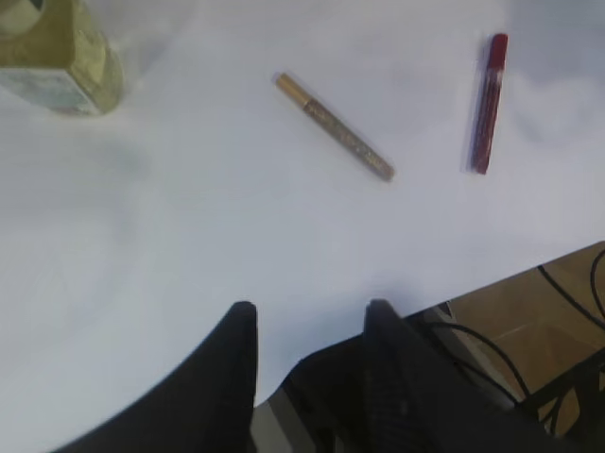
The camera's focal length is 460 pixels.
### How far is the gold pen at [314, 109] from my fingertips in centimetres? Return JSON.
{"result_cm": 28.6}

